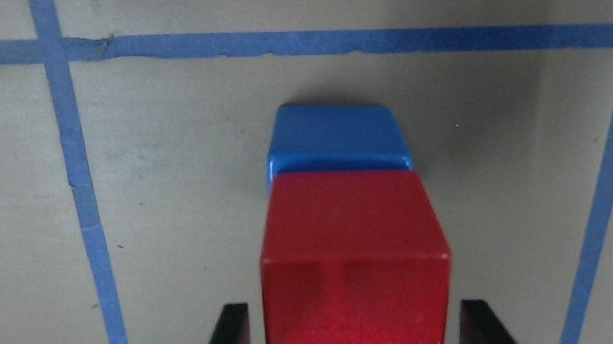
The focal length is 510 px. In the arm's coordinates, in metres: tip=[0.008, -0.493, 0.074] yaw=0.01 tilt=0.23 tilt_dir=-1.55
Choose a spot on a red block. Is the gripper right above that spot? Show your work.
Red block: pixel (355, 251)
Where the gripper would land: (353, 325)
Offset right in the image ~ -0.001 m
Offset up in the image ~ 0.037 m
Image right, in the arm's axes = (cos(yaw), sin(yaw)) = (cos(0.01), sin(0.01)) = (1.000, 0.010)
Image up, in the arm's axes = (-sin(yaw), cos(yaw)) = (-0.010, 1.000)
Move = offset right * image right + offset up * image up = -0.001 * (1.000, 0.010) + 0.037 * (-0.010, 1.000) = (-0.001, 0.037) m
Target = tip + move = (0.008, -0.493) + (-0.001, 0.037) = (0.007, -0.456) m
Length of the move = sqrt((-0.001)**2 + 0.037**2) = 0.037 m
Lined up (within 0.02 m)? 0.037 >= 0.02, so no
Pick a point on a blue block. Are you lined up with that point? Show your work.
Blue block: pixel (314, 138)
Where the gripper would land: (353, 325)
Offset right in the image ~ -0.012 m
Offset up in the image ~ 0.047 m
Image right, in the arm's axes = (cos(yaw), sin(yaw)) = (cos(0.01), sin(0.01)) = (1.000, 0.010)
Image up, in the arm's axes = (-sin(yaw), cos(yaw)) = (-0.010, 1.000)
Move = offset right * image right + offset up * image up = -0.012 * (1.000, 0.010) + 0.047 * (-0.010, 1.000) = (-0.012, 0.047) m
Target = tip + move = (0.008, -0.493) + (-0.012, 0.047) = (-0.004, -0.446) m
Length of the move = sqrt((-0.012)**2 + 0.047**2) = 0.049 m
Lined up (within 0.02 m)? 0.049 >= 0.02, so no
